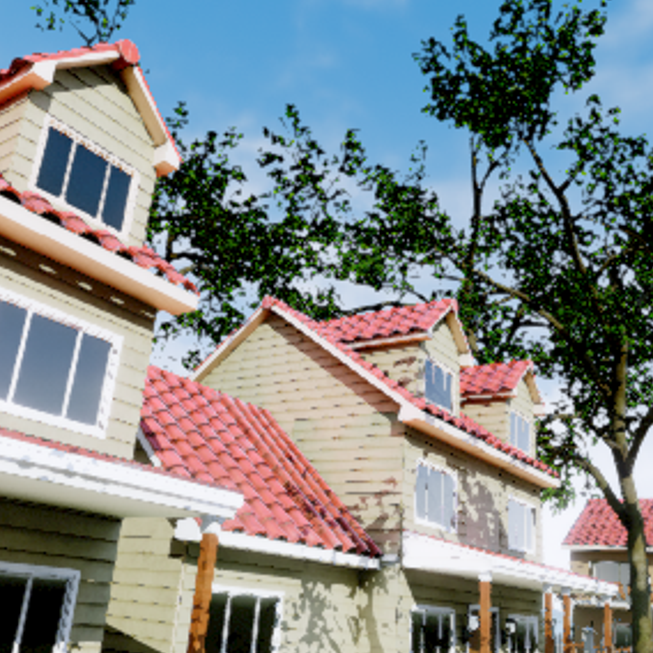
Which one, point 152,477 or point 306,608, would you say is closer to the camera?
point 152,477

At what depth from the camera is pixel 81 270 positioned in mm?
9354

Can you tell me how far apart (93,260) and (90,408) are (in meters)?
1.87

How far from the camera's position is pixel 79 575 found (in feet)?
28.7

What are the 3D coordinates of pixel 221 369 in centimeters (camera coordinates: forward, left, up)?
(1955, 282, -116)

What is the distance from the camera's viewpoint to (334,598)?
563 inches

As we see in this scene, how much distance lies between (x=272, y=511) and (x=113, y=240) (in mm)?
6042

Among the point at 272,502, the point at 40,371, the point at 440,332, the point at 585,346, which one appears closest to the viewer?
the point at 40,371

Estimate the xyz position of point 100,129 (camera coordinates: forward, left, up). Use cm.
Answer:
(1003, 311, 267)

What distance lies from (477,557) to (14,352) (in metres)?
9.33

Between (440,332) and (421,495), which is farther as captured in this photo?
(440,332)

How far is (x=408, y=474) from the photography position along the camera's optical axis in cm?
1552

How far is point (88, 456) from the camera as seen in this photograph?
6743mm

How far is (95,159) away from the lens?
995 cm

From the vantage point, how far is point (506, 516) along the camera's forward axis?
19375 millimetres

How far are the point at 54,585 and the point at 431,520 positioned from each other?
946cm

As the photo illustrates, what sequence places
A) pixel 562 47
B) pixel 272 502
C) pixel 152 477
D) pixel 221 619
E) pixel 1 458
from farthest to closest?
pixel 562 47, pixel 272 502, pixel 221 619, pixel 152 477, pixel 1 458

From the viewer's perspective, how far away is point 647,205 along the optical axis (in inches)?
843

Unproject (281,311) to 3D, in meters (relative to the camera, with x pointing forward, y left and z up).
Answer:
(18.58, 1.16, 0.35)

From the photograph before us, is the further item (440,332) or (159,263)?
(440,332)

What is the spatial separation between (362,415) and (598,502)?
33755 millimetres

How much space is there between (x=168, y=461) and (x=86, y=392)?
3.10 meters

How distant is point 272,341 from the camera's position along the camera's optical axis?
1880 centimetres
